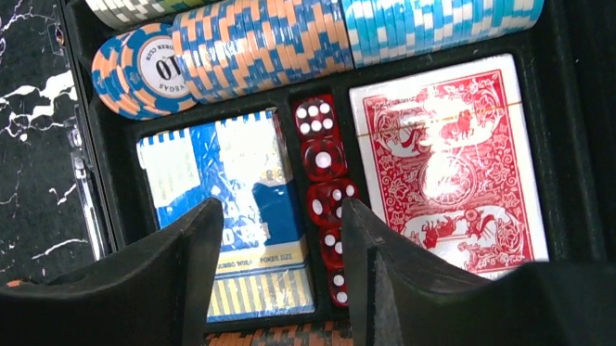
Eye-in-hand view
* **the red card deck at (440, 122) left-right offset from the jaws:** right: 0.064 m
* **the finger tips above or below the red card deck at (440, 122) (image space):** below
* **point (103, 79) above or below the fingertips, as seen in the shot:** above
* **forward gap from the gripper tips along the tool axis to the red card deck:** 0.032 m
